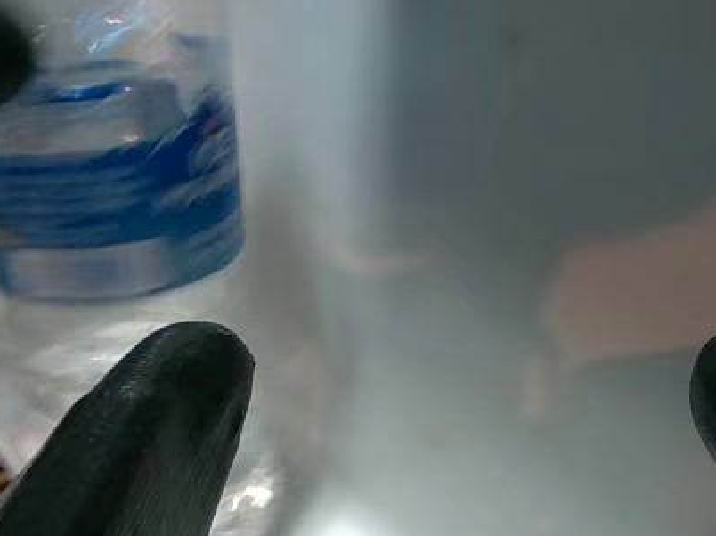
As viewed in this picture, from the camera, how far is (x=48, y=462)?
66 millimetres

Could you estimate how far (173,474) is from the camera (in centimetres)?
7.5

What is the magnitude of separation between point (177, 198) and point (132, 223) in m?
0.011

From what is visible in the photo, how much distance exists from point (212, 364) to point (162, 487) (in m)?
0.020

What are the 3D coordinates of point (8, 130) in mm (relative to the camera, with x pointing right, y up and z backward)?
(-64, 25, -139)

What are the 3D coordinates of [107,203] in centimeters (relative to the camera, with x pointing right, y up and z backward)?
(-4.9, 1.3, -14.8)

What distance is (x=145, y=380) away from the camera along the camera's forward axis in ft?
0.256

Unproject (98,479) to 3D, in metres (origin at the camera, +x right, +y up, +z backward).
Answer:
(-0.023, -0.019, -0.064)

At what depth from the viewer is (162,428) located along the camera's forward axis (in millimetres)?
74

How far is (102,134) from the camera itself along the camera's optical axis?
0.470 feet

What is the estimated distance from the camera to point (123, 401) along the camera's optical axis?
0.242 feet

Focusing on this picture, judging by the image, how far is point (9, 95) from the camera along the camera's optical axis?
0.448 ft

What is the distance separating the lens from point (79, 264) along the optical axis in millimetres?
152

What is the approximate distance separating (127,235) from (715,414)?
0.115 m

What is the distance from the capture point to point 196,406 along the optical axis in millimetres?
84
